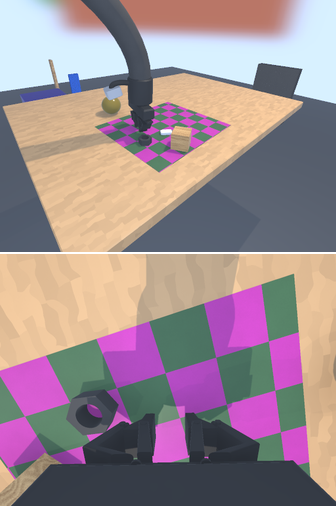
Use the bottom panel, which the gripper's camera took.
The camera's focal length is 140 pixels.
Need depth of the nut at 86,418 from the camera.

0.124 metres

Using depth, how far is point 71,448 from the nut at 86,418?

0.044 metres

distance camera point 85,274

0.105 metres

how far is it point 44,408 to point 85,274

0.117 metres

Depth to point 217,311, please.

0.113 metres

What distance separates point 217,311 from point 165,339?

0.045 metres

